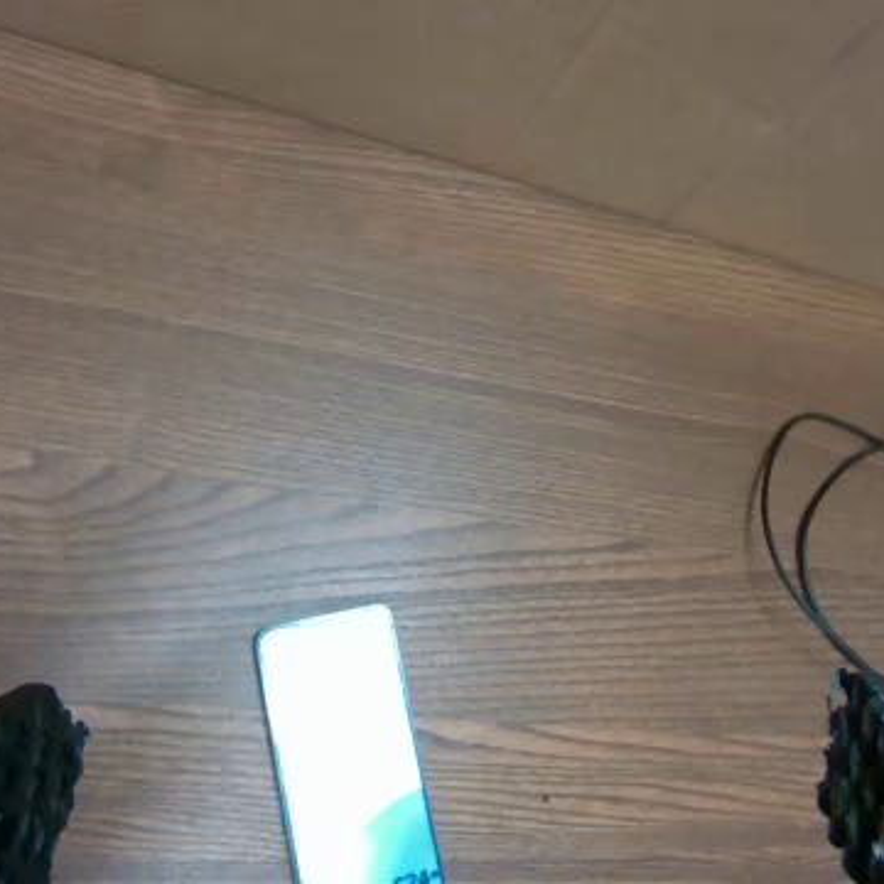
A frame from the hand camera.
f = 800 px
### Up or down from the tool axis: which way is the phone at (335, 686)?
In the gripper frame, the vertical direction toward the phone at (335, 686) is down.

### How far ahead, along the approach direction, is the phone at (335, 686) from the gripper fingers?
Ignoring sideways offset, the phone at (335, 686) is ahead of the fingertips along the gripper's pointing direction by 0.26 m.

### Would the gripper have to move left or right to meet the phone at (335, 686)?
The phone at (335, 686) lies to the gripper's left.

